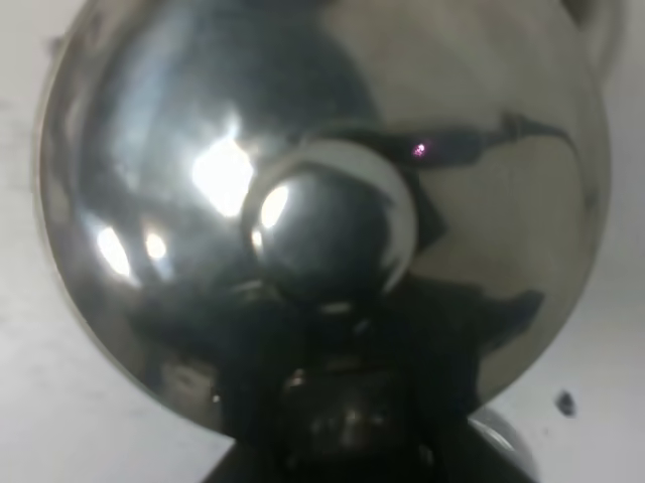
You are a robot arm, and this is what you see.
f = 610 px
Next, the distance between the spot at column 15, row 309 and the spot at column 92, row 462.
A: 18.1 centimeters B: 11.4 centimeters C: 7.2 centimeters D: 28.6 centimeters
Answer:
C
Compute the norm of the vector from the spot at column 510, row 398 to the spot at column 616, row 322.
A: 5.6 centimeters B: 10.3 centimeters C: 34.4 centimeters D: 18.8 centimeters
Answer:
A
How far is the spot at column 617, row 325 from me, looking through this camera?
A: 54.8 centimeters B: 26.8 centimeters C: 13.1 centimeters
Answer:
B
60 centimeters: is the spot at column 510, row 398 farther than that from the camera?
A: Yes B: No
Answer:
B
Could you work out the distance between the spot at column 617, row 325 and the spot at column 30, row 124?
A: 62.2 centimeters B: 16.8 centimeters C: 40.2 centimeters D: 26.0 centimeters
Answer:
D
Work out how far the spot at column 15, row 309 is from the camera's viewpoint.
A: 55.6 centimeters B: 81.8 centimeters C: 25.7 centimeters D: 37.8 centimeters
Answer:
C
